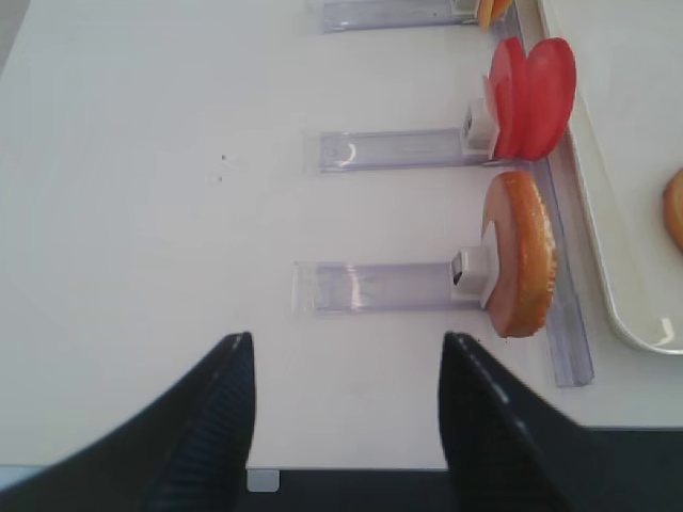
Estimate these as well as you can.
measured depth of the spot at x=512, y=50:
0.34 meters
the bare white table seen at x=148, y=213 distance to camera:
0.40 meters
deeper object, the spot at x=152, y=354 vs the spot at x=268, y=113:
the spot at x=268, y=113
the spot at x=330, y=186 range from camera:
0.40 meters
